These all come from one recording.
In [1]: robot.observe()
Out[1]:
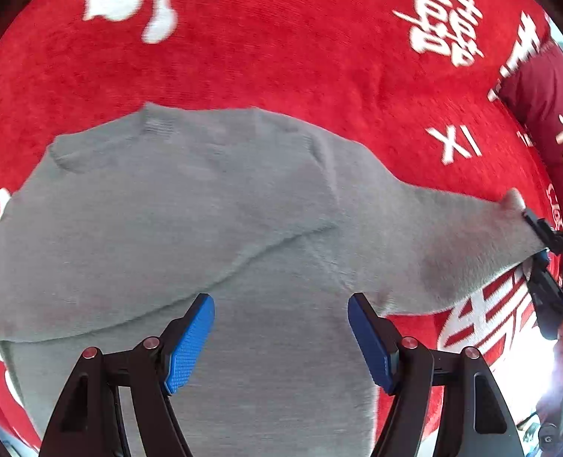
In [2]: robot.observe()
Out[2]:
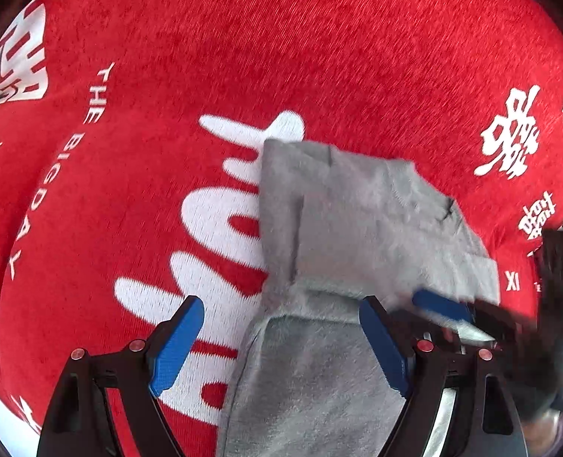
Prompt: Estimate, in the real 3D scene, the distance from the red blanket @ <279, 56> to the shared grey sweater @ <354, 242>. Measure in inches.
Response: Straight line: 8.7 inches.

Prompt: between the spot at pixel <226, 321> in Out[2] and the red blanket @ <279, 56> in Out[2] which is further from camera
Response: The farther one is the red blanket @ <279, 56> in Out[2].

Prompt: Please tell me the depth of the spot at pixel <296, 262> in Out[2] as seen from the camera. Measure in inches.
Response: Depth: 7.6 inches.

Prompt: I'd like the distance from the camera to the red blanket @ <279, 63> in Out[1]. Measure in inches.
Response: 7.9 inches or so.

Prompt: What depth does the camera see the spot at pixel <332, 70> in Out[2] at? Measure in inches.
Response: Depth: 8.7 inches.

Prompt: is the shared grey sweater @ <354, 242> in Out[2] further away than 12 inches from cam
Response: no

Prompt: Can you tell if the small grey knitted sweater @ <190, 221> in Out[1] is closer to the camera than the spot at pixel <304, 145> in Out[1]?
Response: yes

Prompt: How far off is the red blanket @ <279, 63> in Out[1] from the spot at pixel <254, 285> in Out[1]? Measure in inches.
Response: ~8.6 inches

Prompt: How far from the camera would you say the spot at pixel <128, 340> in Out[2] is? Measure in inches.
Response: Close to 5.6 inches.

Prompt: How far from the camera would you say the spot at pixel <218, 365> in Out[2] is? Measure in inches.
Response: The spot at pixel <218, 365> in Out[2] sits about 6.2 inches away.

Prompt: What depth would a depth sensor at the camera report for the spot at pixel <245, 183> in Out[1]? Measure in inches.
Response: Roughly 6.9 inches.

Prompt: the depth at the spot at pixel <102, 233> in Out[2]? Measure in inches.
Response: Somewhere near 6.7 inches.

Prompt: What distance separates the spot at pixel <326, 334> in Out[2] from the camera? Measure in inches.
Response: Maybe 7.2 inches.

